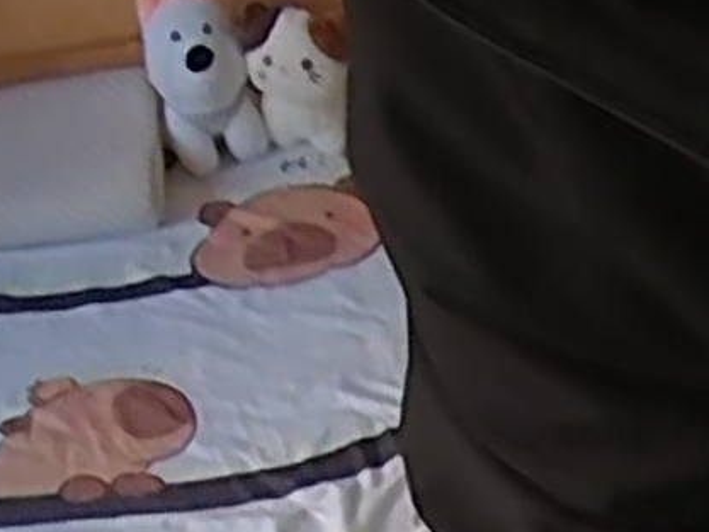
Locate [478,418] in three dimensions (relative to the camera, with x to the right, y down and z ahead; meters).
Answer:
(0.030, 0.037, 0.317)

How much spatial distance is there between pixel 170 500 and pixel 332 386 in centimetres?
18.8

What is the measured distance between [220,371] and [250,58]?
0.414 m

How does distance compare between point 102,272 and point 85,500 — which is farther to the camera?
point 102,272

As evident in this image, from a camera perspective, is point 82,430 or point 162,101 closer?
point 82,430

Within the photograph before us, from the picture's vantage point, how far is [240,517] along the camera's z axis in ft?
3.676

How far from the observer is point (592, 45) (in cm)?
17.9

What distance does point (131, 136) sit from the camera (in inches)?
62.29

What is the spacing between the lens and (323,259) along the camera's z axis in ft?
4.723

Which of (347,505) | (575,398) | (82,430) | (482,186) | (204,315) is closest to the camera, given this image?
(482,186)

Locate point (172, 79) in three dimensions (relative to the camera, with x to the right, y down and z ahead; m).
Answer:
(-0.217, -0.223, 1.563)

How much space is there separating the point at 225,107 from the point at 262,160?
78mm

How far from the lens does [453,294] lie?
0.919 feet

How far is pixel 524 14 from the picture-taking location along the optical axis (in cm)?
18.1

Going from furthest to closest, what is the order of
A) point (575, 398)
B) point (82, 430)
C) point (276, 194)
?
point (276, 194), point (82, 430), point (575, 398)

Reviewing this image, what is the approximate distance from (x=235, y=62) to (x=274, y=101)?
6.5 cm

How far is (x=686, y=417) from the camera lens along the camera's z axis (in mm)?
286

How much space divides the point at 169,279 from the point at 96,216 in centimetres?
15.4

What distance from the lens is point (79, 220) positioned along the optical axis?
1527mm

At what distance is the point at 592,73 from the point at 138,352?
3.921 ft

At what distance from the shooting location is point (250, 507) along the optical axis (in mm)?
1131

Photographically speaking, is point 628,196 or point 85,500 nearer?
point 628,196

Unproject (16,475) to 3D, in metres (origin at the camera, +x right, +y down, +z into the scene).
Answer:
(-0.308, 0.191, 1.196)
